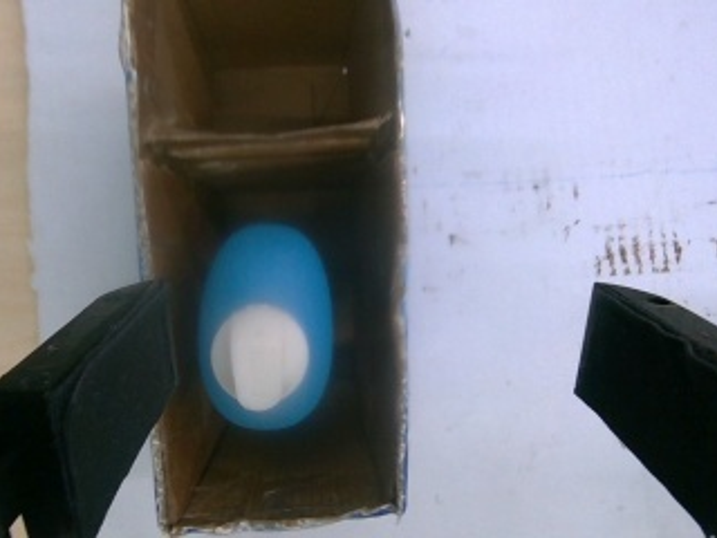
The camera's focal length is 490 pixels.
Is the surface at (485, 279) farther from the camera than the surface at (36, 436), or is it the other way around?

the surface at (485, 279)

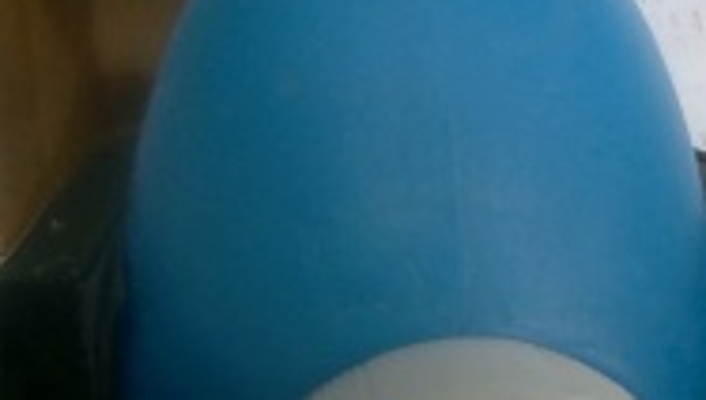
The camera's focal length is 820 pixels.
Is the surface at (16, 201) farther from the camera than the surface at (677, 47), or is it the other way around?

the surface at (677, 47)

